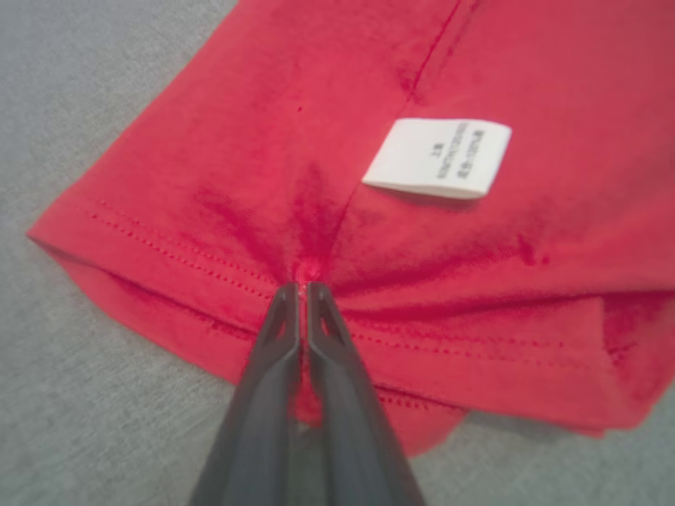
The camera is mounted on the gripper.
Prompt: depth of the spot at pixel [63, 294]
Answer in a sentence.
Response: The estimated depth of the spot at pixel [63, 294] from the camera is 98mm.

Prompt: What's nearer the camera in this picture, the spot at pixel [127, 100] or the spot at pixel [20, 262]? Answer in a sentence.
Response: Of the spot at pixel [127, 100] and the spot at pixel [20, 262], the one in front from the camera's view is the spot at pixel [20, 262].

Prompt: So how far away from us is the spot at pixel [116, 309] in this picture? Answer in a sentence.
Response: Relative to the camera, the spot at pixel [116, 309] sits at a depth of 91mm.

Prompt: What's the camera's distance to the spot at pixel [626, 476]? Answer in a sentence.
Response: From the lens, the spot at pixel [626, 476] is about 101mm away.

Prompt: Let me know the depth of the spot at pixel [529, 481]. Answer in a sentence.
Response: From where the picture was taken, the spot at pixel [529, 481] is about 96mm away.

